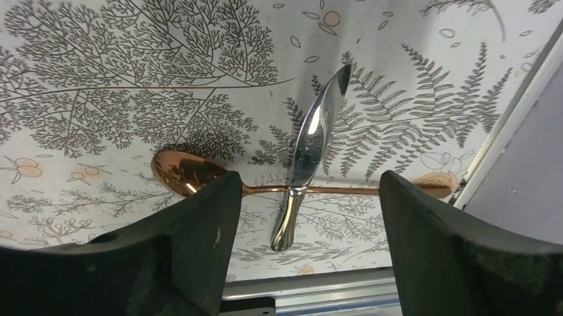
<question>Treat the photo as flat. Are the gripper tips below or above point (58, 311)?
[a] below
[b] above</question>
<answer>[b] above</answer>
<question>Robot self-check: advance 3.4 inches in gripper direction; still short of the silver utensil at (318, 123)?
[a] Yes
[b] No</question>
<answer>[b] No</answer>
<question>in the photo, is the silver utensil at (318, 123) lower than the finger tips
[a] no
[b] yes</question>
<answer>[a] no</answer>
